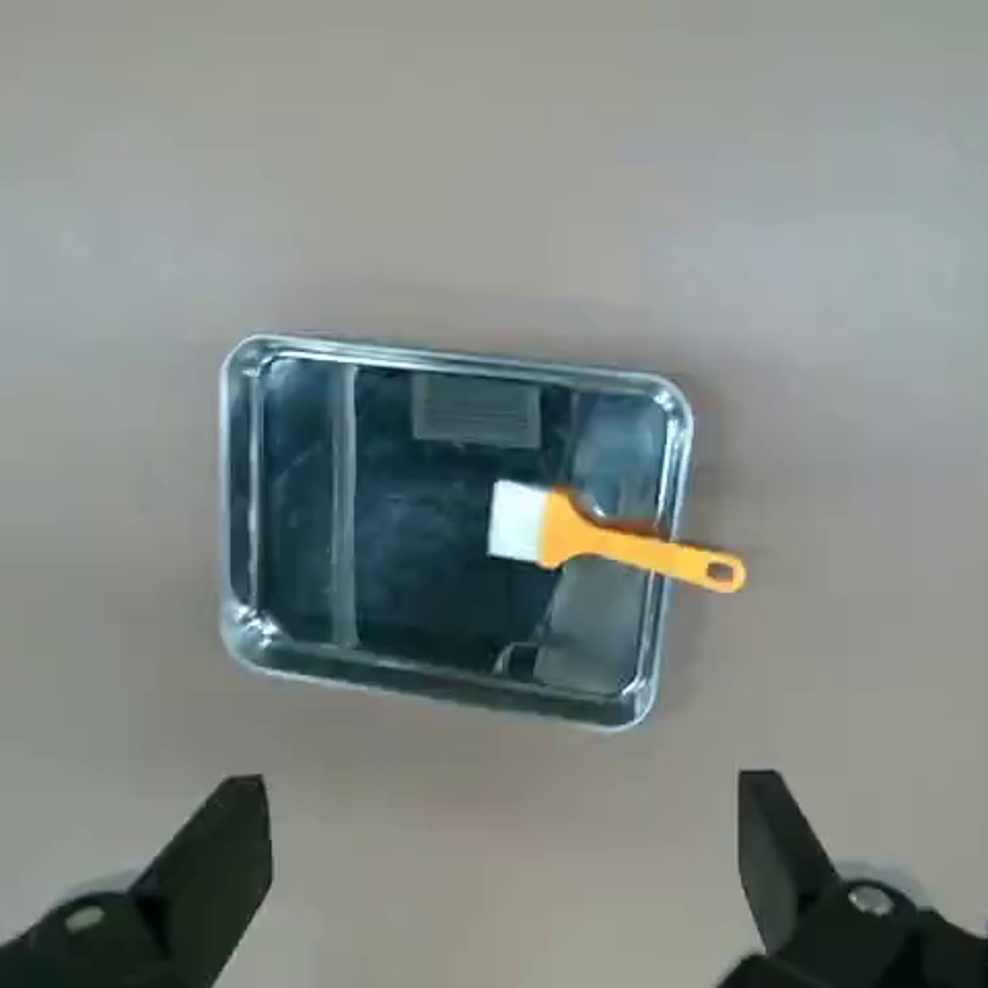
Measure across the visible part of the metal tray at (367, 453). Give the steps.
Physical size: about 20.3 cm
Opposite edges: (421, 694), (463, 355)
Size in pixels = sqrt((463 - 421)^2 + (694 - 355)^2) = 342 px
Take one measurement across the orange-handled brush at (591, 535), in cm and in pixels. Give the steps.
Physical size: about 14.3 cm
Opposite edges: (491, 518), (740, 561)
Size in pixels = sqrt((740 - 491)^2 + (561 - 518)^2) = 253 px
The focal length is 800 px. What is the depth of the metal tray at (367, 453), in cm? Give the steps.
Distance = focal length * physical size / size in pixels = 800 * 20.3 / 342 = 47.5 cm
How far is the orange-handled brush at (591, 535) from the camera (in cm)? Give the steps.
Distance = focal length * physical size / size in pixels = 800 * 14.3 / 253 = 45.2 cm
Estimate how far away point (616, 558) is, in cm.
44.0
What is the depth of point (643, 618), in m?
0.46
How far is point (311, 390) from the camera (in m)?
0.46
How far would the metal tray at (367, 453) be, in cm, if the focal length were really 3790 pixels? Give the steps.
Distance = focal length * physical size / size in pixels = 3790 * 20.3 / 342 = 225.0 cm
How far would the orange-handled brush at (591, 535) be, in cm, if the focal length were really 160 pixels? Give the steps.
Distance = focal length * physical size / size in pixels = 160 * 14.3 / 253 = 9.0 cm
